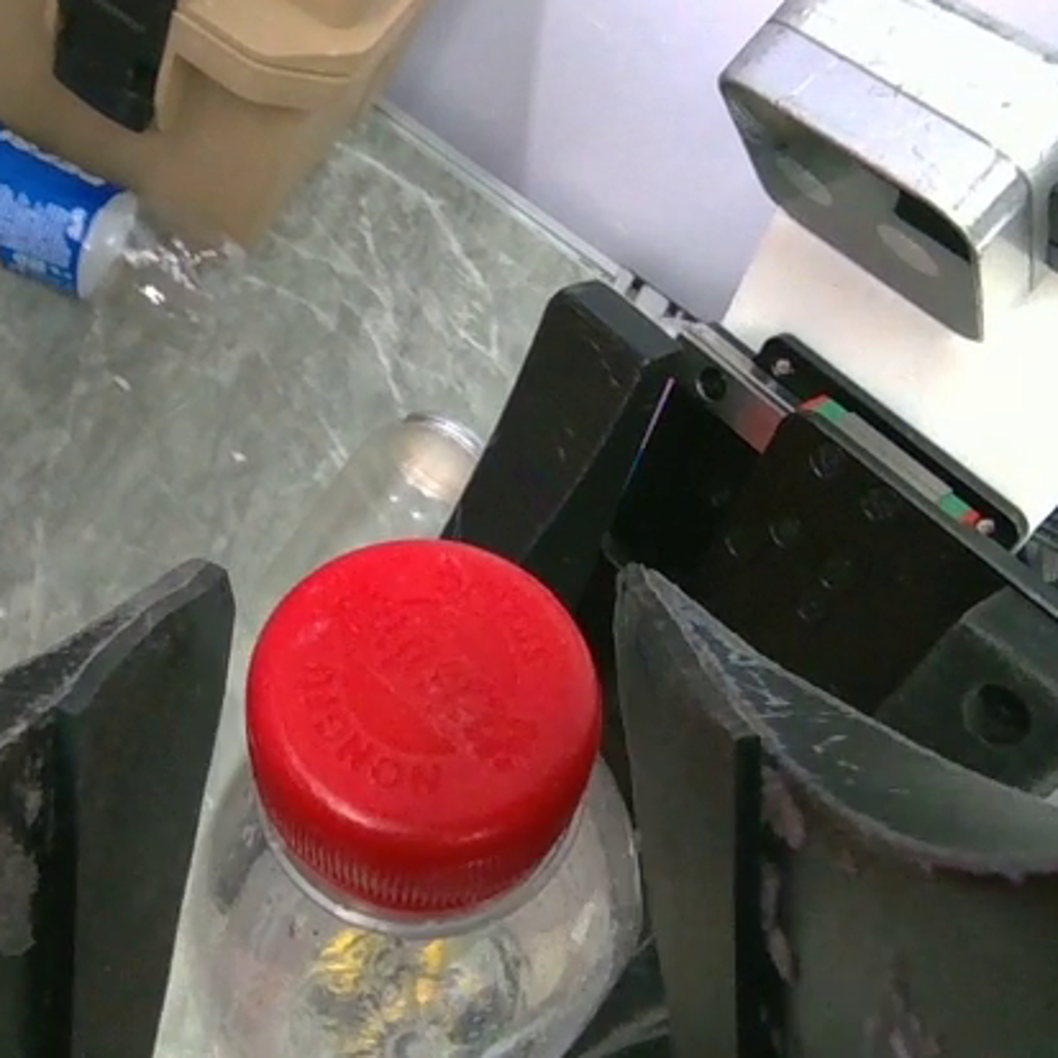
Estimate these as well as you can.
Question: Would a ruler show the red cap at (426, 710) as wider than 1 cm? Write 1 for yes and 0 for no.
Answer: 1

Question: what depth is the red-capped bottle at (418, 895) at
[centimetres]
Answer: That's 10 cm.

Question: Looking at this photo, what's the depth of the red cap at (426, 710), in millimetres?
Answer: The depth is 99 mm.

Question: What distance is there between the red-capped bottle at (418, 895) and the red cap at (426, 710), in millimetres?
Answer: ~16 mm

